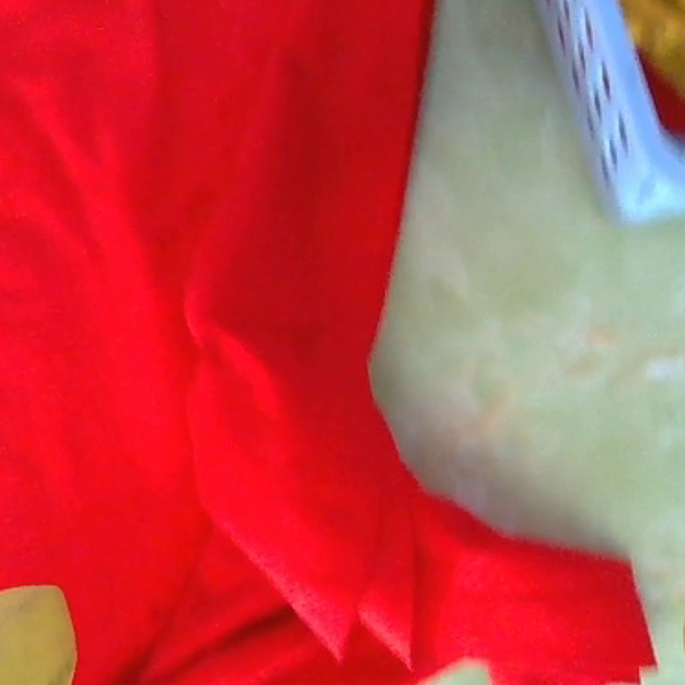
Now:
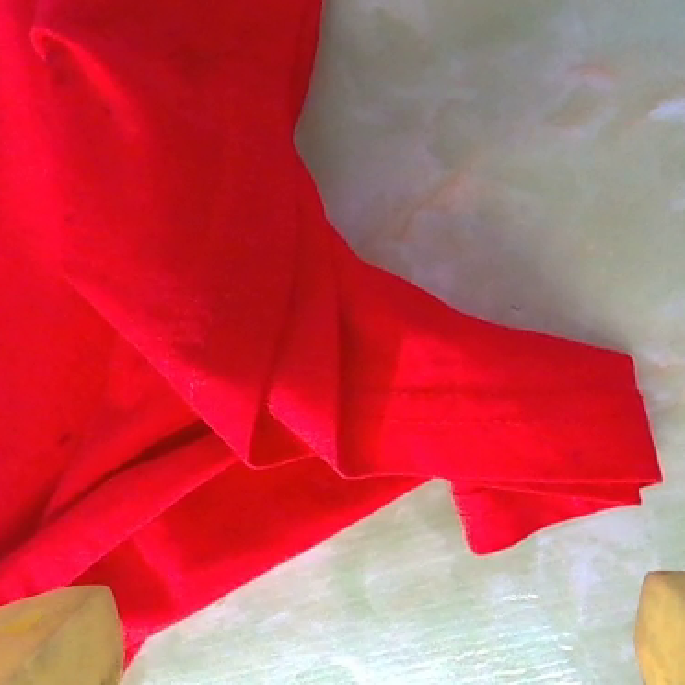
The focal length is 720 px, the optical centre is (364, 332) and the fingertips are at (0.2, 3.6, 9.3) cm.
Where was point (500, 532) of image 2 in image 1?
out of view
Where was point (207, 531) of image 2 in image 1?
out of view
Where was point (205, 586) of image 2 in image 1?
out of view
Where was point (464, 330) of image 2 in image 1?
[503, 547]
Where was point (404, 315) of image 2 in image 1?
[459, 538]
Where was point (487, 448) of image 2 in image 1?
[520, 640]
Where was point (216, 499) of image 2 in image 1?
[294, 677]
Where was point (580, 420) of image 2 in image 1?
[593, 617]
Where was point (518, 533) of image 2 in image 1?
out of view
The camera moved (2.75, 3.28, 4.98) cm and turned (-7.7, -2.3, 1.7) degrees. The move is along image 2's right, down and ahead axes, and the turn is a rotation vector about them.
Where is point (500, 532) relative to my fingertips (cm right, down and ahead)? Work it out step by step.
Match in image 1: out of view, so can't triangulate
Depth ~ 17.6 cm
Right of the camera = (x - centre x) * depth / focal length = (500 - 364) * 17.6 / 720 = 3.3 cm
Down from the camera = (y - centre y) * depth / focal length = (532 - 332) * 17.6 / 720 = 4.9 cm
From the fingertips = (right, down, depth) - fingertips = (3.3, 4.9, 17.6) - (0.2, 3.6, 9.3) = (3.1, 1.3, 8.3) cm
Between the fingers? no
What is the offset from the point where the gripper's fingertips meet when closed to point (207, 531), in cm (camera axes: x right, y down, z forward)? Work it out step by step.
Match in image 1: out of view, so can't triangulate
Depth ~ 18.1 cm
Right of the camera = (x - centre x) * depth / focal length = (207 - 364) * 18.1 / 720 = -3.9 cm
Down from the camera = (y - centre y) * depth / focal length = (531 - 332) * 18.1 / 720 = 5.0 cm
From the fingertips = (right, down, depth) - fingertips = (-3.9, 5.0, 18.1) - (0.2, 3.6, 9.3) = (-4.1, 1.4, 8.8) cm
Between the fingers? no
